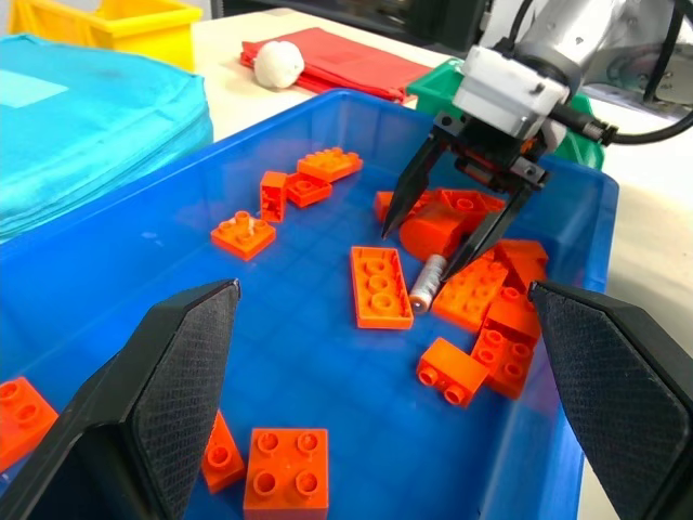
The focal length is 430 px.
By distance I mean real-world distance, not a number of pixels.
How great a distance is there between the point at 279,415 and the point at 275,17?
0.812 meters

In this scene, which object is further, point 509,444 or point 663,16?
point 663,16

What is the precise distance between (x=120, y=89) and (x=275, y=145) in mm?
119

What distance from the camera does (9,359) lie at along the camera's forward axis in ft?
0.616

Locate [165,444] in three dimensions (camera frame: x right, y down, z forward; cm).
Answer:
(-2.7, 2.7, 6.3)

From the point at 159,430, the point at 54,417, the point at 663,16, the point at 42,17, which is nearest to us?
the point at 159,430

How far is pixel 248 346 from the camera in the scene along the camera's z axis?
225mm

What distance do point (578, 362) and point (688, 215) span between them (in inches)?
17.70

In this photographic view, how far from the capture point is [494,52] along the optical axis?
195 millimetres

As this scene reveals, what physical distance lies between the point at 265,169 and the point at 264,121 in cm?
3.3

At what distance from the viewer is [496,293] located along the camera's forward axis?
10.38 inches

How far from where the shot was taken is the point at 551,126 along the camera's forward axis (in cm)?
24.1

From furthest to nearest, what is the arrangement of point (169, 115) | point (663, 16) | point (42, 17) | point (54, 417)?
point (42, 17) > point (169, 115) > point (663, 16) > point (54, 417)

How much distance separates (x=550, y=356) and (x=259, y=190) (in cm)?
25.0

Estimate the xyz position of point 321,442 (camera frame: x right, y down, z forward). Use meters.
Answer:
(-0.010, 0.071, 0.169)

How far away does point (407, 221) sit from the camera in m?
0.293

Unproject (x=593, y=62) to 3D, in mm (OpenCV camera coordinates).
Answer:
(153, -124, 259)

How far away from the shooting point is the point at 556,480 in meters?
0.129

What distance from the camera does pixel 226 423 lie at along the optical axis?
19.3 cm

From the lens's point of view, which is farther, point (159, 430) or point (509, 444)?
point (509, 444)

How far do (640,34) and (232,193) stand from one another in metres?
0.263

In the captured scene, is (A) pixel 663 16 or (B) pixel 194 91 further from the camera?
(B) pixel 194 91

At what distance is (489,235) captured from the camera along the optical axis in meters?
0.267
